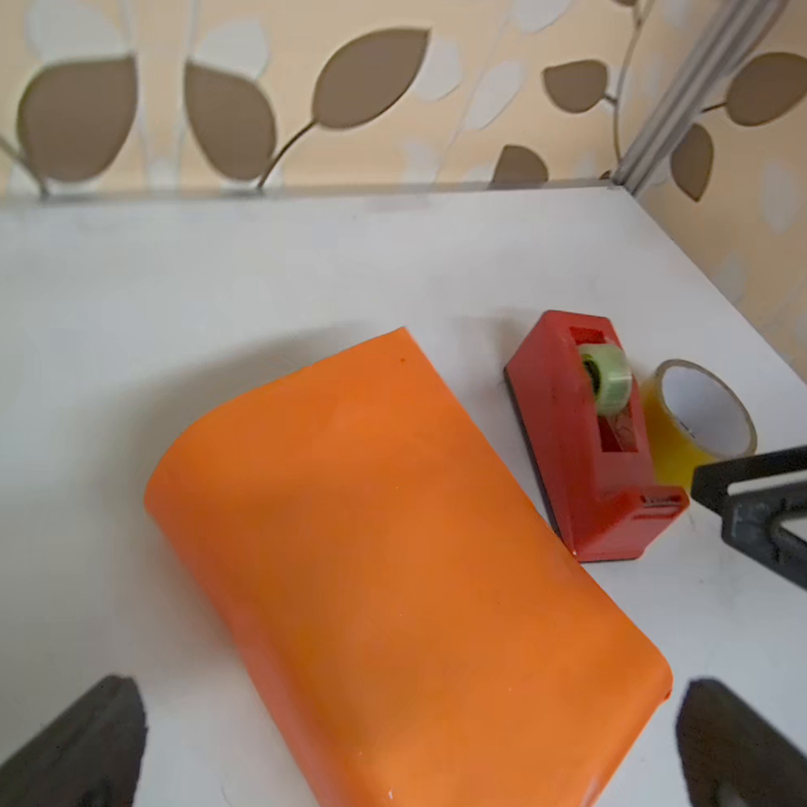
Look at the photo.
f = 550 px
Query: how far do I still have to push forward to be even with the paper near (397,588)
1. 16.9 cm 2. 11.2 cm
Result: 2. 11.2 cm
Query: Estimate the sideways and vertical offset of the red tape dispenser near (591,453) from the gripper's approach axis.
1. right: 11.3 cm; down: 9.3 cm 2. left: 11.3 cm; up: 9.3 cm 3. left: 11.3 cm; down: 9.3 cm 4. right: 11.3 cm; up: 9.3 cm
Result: 1. right: 11.3 cm; down: 9.3 cm
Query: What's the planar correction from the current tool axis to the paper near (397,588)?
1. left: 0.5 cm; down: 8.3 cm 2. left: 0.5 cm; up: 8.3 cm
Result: 1. left: 0.5 cm; down: 8.3 cm
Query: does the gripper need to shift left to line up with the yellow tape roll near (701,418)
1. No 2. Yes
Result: 1. No
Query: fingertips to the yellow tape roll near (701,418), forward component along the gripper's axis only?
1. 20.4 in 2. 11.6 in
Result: 2. 11.6 in
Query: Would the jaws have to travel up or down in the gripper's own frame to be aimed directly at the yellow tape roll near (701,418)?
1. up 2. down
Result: 2. down
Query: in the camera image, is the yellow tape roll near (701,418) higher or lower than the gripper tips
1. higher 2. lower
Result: 1. higher
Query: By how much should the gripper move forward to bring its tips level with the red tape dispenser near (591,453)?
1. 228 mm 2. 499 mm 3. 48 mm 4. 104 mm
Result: 1. 228 mm
